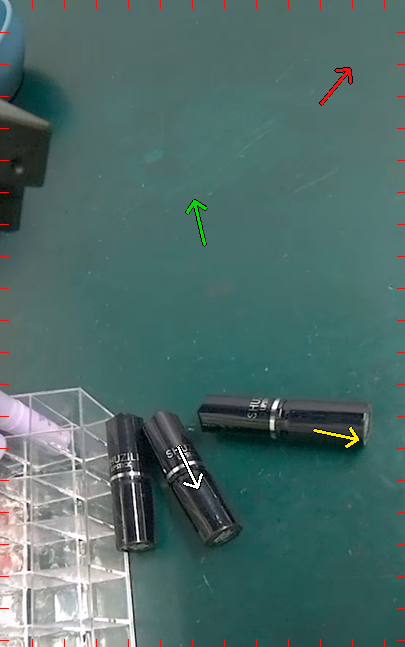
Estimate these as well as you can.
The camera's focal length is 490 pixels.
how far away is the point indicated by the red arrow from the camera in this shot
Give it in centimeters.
37.8

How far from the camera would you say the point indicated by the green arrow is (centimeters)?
36.5

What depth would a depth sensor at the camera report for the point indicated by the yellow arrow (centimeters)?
22.5

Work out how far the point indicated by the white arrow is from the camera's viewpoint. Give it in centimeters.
22.9

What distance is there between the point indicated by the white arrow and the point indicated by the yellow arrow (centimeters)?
7.4

